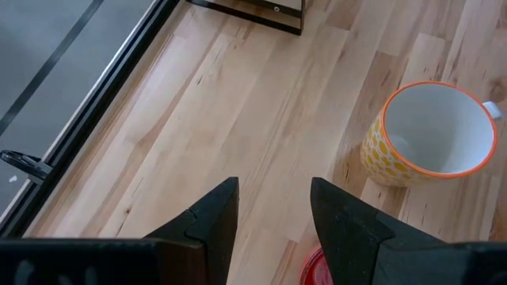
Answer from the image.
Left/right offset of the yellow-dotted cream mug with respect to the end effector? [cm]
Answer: right: 17.5 cm
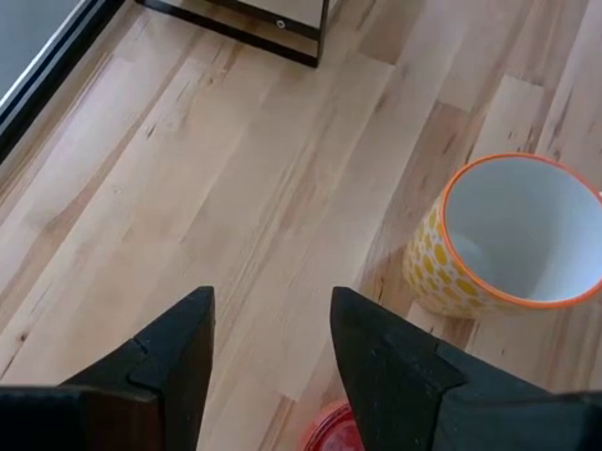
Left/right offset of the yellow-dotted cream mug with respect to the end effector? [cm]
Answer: right: 17.1 cm
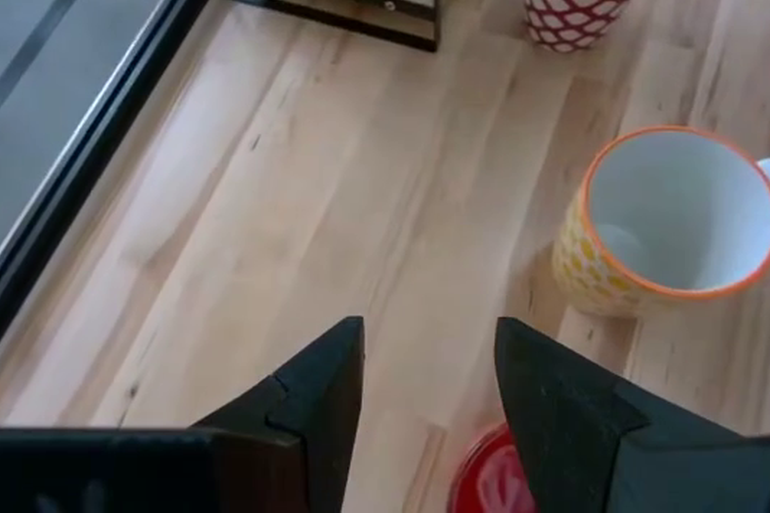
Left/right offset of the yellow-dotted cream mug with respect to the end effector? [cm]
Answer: right: 15.3 cm
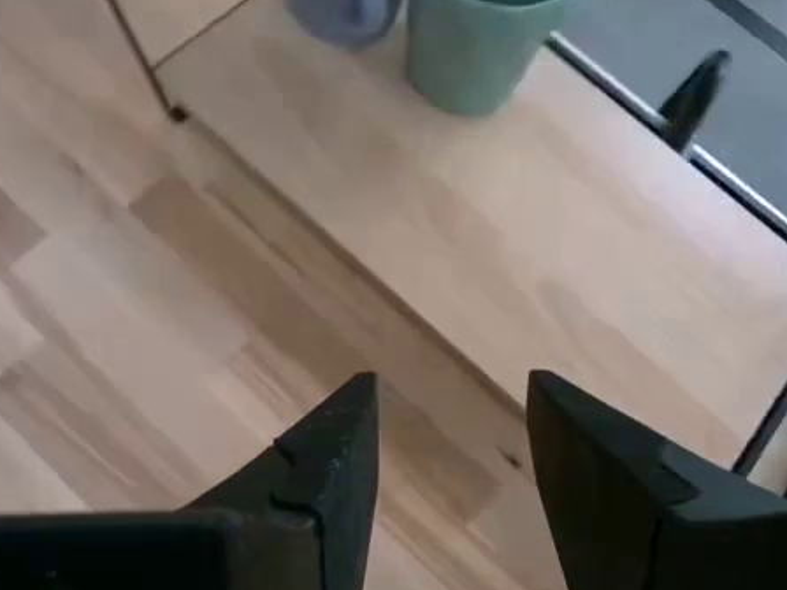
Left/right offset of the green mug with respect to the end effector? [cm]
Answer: right: 2.7 cm
